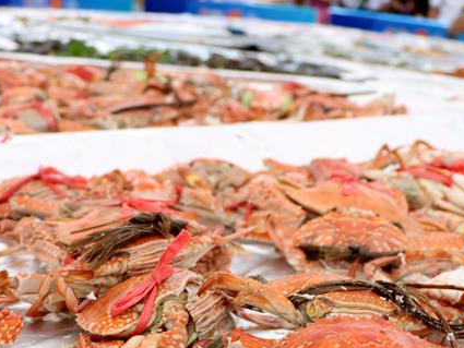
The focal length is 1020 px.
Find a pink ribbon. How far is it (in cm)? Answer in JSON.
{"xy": [151, 284], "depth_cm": 56.8}
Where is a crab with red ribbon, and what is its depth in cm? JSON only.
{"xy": [147, 334], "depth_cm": 55.7}
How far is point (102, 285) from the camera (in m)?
0.603
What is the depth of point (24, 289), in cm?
63.4
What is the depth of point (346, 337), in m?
0.536
